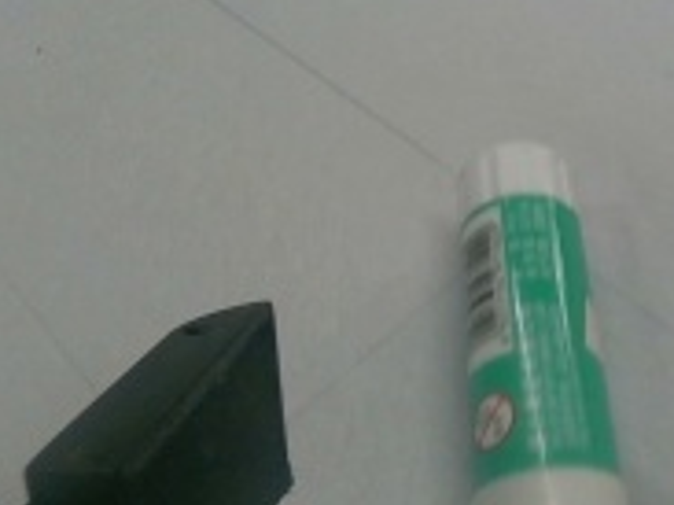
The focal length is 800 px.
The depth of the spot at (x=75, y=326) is 8 in.
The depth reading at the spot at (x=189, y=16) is 10 in.
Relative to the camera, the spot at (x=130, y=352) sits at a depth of 7 in.
